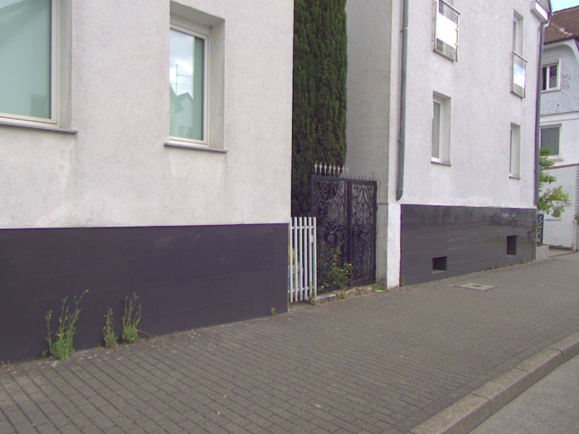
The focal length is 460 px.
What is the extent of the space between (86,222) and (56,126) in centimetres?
87

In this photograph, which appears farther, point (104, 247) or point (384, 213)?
point (384, 213)

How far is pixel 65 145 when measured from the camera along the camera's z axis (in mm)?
3969

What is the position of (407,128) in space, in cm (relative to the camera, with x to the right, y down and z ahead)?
(215, -158, 884)

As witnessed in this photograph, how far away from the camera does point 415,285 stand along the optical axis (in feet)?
28.8

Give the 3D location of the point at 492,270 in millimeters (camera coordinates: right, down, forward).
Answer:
(4717, 1213, 11579)

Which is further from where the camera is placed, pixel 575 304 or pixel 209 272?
pixel 575 304

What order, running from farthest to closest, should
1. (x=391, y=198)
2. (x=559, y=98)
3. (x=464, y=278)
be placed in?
1. (x=559, y=98)
2. (x=464, y=278)
3. (x=391, y=198)

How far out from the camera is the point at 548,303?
25.8 ft

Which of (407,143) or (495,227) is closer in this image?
(407,143)

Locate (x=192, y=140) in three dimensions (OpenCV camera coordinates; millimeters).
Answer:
(-1134, -863, 5320)

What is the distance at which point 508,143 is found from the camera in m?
12.8

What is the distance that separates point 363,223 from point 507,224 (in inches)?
249

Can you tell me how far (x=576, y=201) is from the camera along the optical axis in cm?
2033

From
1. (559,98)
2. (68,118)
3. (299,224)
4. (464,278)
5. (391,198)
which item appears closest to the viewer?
(68,118)

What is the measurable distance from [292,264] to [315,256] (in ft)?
1.20

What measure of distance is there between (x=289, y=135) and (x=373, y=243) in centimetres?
309

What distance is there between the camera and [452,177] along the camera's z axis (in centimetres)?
1031

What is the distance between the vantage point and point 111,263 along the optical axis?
14.1ft

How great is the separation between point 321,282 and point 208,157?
2.92 metres

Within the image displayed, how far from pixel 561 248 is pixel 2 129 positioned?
2117 cm

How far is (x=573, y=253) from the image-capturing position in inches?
698

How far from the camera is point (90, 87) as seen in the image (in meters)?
4.12
